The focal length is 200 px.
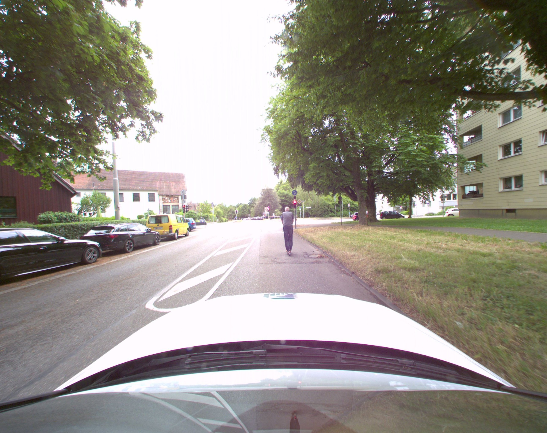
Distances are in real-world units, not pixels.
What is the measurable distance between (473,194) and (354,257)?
73.0 ft

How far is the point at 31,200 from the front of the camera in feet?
45.9

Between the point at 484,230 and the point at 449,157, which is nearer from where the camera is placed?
the point at 484,230

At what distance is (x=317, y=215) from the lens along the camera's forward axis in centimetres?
5450

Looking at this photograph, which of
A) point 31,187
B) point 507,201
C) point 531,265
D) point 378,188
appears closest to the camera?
point 531,265

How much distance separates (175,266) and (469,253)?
8561 millimetres

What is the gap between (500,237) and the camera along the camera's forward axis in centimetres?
745

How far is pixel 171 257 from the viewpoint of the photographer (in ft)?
27.0

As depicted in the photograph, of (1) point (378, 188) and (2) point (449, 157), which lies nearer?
(2) point (449, 157)

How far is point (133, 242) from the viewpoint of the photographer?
1053cm

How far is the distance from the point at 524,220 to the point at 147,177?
65785 mm

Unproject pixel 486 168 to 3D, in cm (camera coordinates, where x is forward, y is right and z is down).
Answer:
(1831, 1871, -414)

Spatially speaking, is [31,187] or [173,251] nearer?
[173,251]

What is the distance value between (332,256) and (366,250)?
1067 millimetres

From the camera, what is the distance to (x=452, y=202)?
42.0 metres

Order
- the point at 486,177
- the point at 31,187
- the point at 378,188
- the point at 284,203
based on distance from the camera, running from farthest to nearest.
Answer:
1. the point at 284,203
2. the point at 378,188
3. the point at 486,177
4. the point at 31,187

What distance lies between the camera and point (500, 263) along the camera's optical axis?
4369mm

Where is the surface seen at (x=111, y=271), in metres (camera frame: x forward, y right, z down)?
(6.17, -5.00, 1.67)

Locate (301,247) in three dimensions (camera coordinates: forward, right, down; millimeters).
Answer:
(9785, 1154, 1525)

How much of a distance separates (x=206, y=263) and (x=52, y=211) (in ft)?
52.7

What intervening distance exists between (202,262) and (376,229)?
1000 cm

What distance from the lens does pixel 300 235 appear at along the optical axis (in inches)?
575

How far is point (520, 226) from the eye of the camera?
1008cm
